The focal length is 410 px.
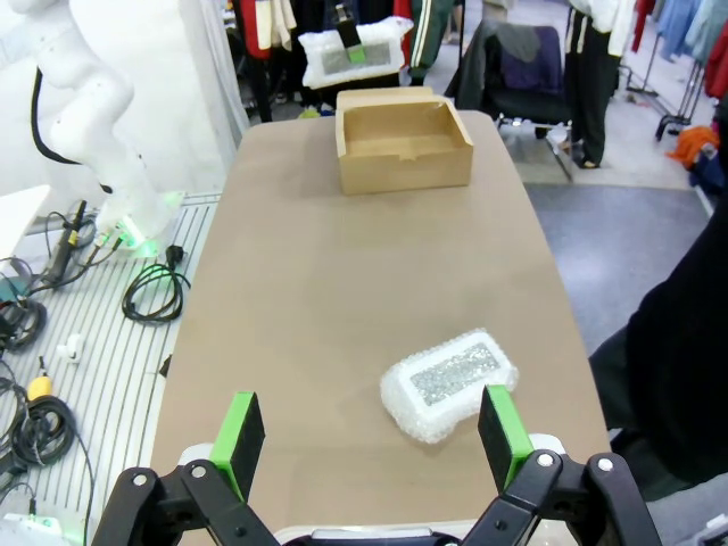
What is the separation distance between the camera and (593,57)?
1715mm

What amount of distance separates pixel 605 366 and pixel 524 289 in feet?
0.941

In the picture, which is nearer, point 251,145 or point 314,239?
point 314,239

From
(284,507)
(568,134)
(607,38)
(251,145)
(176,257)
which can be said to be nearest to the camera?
(284,507)

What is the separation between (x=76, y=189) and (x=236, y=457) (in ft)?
8.472

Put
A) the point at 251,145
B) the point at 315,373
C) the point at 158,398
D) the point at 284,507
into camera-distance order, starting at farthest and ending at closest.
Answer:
the point at 251,145
the point at 158,398
the point at 315,373
the point at 284,507

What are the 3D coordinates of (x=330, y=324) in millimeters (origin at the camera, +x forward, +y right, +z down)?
(583, -48, 61)

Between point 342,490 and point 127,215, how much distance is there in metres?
0.757

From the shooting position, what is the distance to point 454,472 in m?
0.441

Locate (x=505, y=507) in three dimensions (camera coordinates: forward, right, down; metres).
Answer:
(0.077, 0.031, 0.049)

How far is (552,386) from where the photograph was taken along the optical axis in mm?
499

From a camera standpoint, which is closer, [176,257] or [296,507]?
[296,507]

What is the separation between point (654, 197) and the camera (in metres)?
2.043

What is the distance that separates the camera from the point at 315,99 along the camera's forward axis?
8.680ft

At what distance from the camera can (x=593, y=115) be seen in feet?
6.499

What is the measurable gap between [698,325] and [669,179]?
2438mm

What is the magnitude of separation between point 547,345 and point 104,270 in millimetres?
946

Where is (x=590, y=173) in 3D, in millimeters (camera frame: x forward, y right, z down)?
(2186, 1362, -651)

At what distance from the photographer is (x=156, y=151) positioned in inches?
74.73

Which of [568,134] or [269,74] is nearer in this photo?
[568,134]

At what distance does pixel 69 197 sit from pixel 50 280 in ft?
5.408

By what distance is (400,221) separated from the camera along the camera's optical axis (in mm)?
708

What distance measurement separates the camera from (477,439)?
1.523ft
